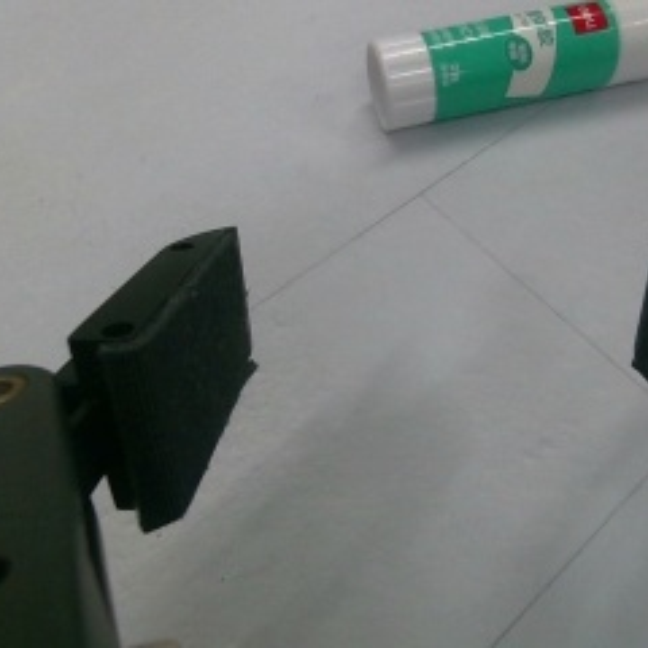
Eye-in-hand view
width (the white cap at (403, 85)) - 1.9 cm
